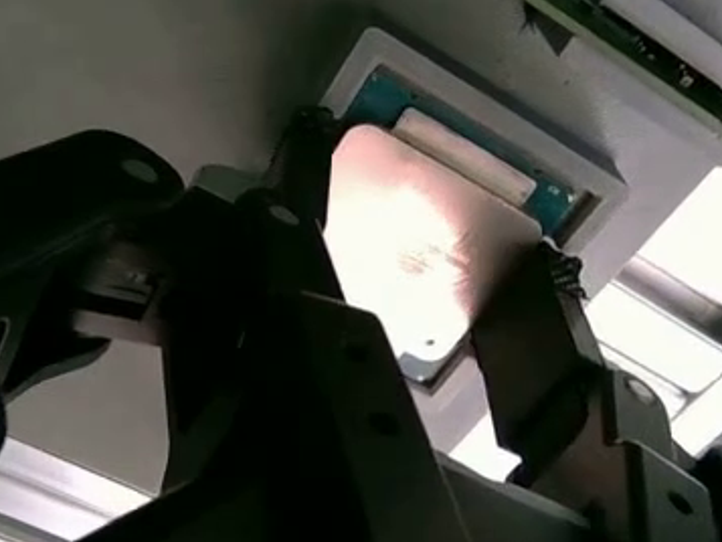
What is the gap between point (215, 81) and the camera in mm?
151

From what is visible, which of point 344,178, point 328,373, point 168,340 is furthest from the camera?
point 344,178

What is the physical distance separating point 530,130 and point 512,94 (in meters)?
0.010

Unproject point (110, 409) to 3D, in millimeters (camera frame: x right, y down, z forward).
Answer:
(-61, 34, 194)

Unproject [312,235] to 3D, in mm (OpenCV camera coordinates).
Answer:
(-7, -5, 110)

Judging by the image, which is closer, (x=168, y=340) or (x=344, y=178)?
(x=168, y=340)

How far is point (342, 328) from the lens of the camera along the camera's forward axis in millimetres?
90

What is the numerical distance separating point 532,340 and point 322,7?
0.228ft

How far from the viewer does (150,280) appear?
0.345 feet

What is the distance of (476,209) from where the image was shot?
0.146 m

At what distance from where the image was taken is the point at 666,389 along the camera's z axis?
0.197 meters

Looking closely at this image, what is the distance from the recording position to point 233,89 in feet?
0.497

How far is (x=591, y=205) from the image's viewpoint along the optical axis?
0.492ft

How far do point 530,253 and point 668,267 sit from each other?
0.153 feet

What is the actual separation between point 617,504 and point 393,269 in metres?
0.069

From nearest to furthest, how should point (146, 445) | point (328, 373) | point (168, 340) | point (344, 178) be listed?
point (328, 373) → point (168, 340) → point (344, 178) → point (146, 445)

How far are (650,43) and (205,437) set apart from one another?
3.58 inches

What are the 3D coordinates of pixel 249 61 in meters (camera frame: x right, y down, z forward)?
(-0.021, -0.039, 0.149)

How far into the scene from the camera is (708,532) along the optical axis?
0.090 meters

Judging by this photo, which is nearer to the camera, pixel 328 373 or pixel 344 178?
pixel 328 373

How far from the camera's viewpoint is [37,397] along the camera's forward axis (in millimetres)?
192

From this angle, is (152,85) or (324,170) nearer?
(324,170)

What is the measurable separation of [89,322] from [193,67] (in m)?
0.065
